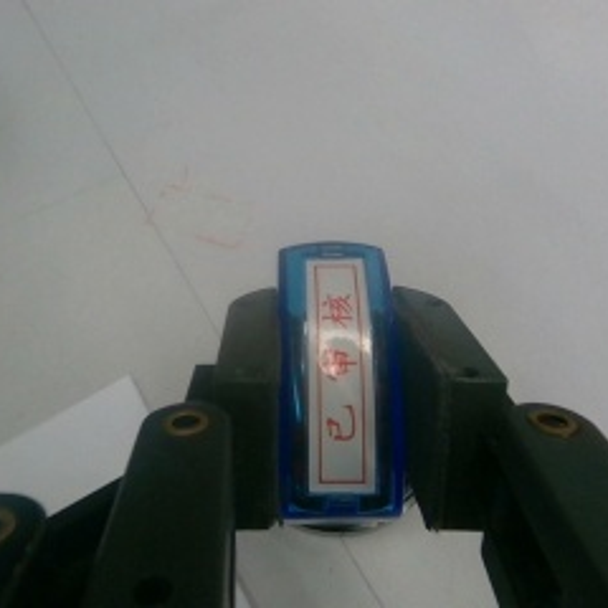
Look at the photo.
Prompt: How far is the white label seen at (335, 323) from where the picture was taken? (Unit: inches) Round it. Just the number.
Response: 4

